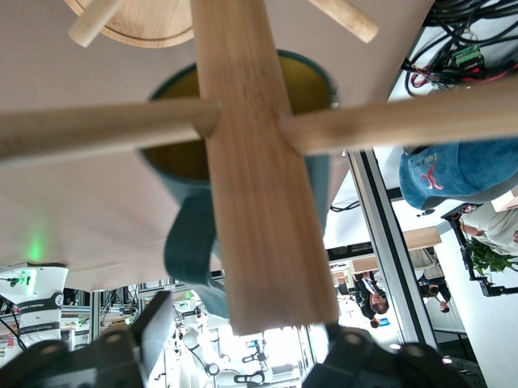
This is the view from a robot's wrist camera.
lateral/vertical alignment correction for the cup at (182, 243)
No need to be exact. Don't use digits.
Answer:
Left: two centimetres; up: five centimetres
